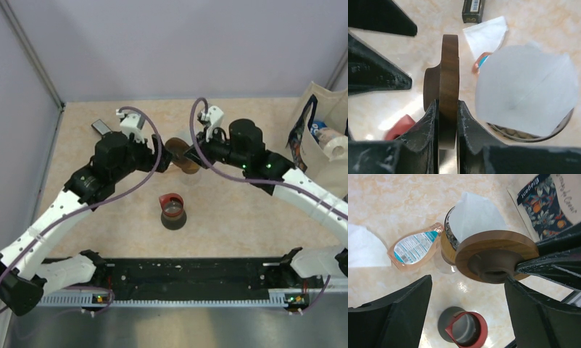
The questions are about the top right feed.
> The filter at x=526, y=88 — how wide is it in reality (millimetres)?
Approximately 100 mm.
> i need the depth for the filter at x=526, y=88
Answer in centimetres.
Approximately 19.3 cm.
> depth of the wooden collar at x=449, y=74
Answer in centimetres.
Approximately 12.3 cm.
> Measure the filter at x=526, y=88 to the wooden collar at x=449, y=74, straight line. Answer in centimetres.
Approximately 10.6 cm.
